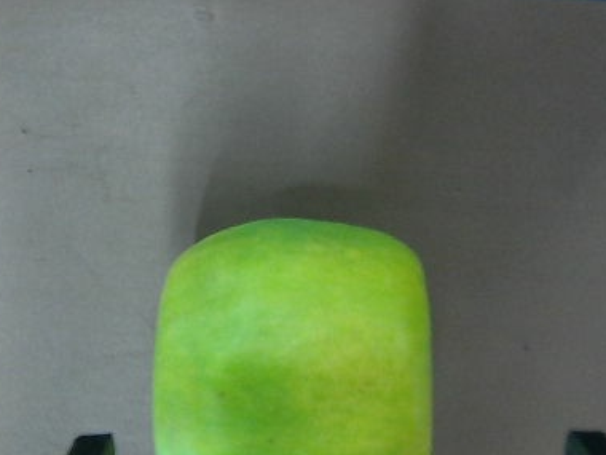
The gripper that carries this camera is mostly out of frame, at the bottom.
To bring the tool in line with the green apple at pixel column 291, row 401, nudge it left.
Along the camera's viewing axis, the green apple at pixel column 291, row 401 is 16cm out.
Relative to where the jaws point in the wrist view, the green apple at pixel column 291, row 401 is 1cm up.
